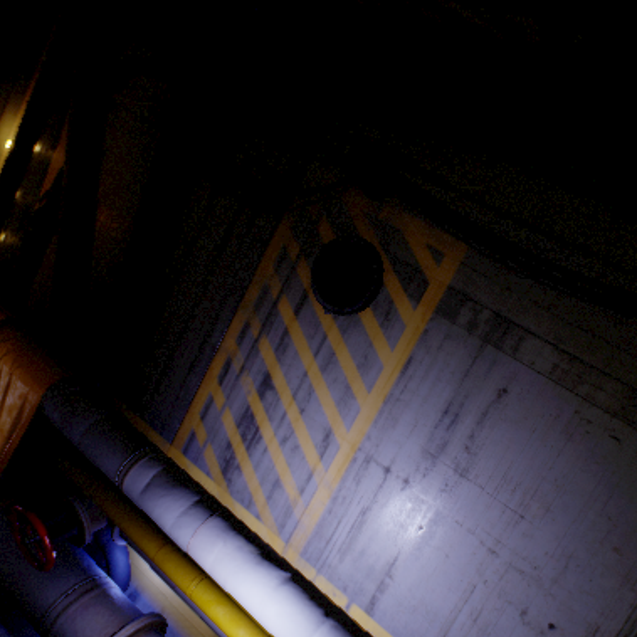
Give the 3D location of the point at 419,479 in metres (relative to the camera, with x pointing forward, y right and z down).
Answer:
(5.06, 1.00, 1.57)

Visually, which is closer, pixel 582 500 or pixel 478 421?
pixel 582 500

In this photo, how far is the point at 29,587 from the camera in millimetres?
5768

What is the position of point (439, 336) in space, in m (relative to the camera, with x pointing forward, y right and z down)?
(5.09, 1.20, 0.19)

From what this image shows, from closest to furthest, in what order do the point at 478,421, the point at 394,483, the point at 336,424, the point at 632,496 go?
the point at 632,496 < the point at 478,421 < the point at 394,483 < the point at 336,424

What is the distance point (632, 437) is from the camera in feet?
13.6

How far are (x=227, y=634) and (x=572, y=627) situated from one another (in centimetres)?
299

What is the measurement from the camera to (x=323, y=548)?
18.1 feet

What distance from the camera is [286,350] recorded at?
5.97 metres

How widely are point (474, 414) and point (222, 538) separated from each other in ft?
8.20

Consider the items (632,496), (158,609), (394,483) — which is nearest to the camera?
(632,496)

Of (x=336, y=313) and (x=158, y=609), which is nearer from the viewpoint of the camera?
(x=336, y=313)

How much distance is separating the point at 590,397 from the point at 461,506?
1.56m

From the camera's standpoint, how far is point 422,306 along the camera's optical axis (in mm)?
5207

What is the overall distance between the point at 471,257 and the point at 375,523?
2.78 m

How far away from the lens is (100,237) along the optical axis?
759 centimetres

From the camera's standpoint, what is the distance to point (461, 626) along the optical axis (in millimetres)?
4727

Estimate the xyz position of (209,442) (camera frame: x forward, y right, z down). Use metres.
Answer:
(6.40, -1.21, 1.45)

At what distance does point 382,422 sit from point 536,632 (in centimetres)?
233

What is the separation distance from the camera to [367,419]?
540cm

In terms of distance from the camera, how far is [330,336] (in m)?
5.70

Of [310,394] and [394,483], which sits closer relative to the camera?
[394,483]

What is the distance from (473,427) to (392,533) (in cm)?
135
